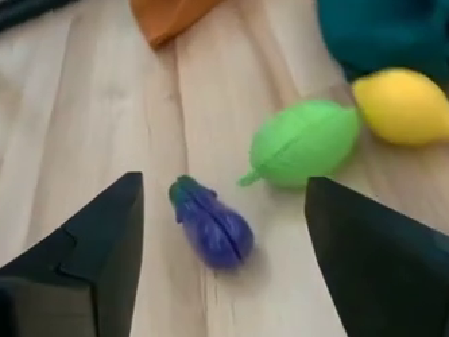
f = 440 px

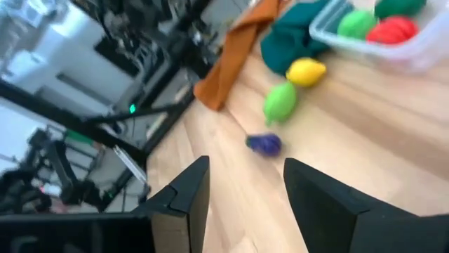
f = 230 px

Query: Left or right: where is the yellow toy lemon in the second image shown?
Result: right
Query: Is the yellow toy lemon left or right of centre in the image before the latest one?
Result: right
